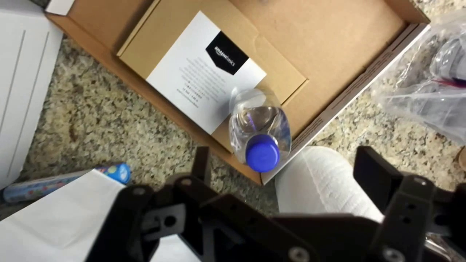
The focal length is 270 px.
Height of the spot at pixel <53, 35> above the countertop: 0.02m
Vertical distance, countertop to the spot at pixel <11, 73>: 0.08m
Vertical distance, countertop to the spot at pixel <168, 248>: 0.13m
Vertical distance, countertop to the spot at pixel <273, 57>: 0.03m
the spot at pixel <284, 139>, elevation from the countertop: 0.16m
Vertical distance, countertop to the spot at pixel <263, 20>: 0.00m
